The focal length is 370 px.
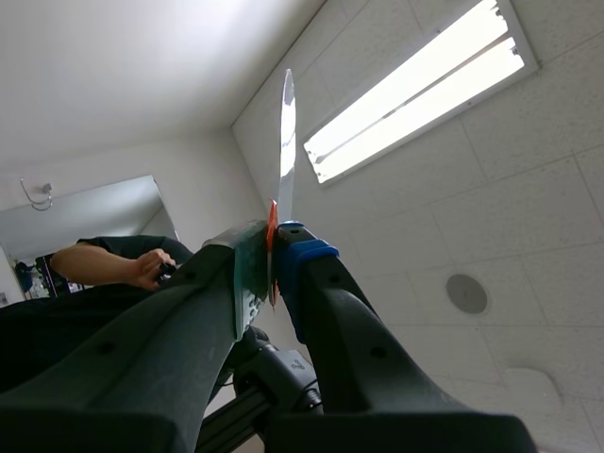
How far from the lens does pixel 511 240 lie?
127.2 centimetres

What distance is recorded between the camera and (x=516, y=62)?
108.2 centimetres

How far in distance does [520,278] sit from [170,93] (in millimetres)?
1805

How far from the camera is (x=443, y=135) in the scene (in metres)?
1.35

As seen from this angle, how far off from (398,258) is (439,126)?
0.64 m

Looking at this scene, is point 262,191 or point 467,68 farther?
point 262,191

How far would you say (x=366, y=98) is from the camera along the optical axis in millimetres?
1583

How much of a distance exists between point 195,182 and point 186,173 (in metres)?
0.09

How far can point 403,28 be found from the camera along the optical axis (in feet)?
4.41

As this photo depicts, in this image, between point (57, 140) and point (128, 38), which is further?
point (57, 140)

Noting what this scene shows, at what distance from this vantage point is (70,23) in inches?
48.15

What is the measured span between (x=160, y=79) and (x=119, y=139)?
610 mm

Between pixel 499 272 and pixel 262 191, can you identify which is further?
pixel 262 191

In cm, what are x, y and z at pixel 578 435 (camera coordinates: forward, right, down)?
(130.9, 97.1, 75.9)

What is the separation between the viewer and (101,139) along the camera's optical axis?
207.1 cm

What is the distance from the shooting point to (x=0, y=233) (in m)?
2.03

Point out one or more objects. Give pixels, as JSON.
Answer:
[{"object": "thin pale plate", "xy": [288, 132]}]

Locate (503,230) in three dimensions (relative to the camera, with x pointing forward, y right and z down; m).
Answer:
(1.282, 0.684, 0.022)
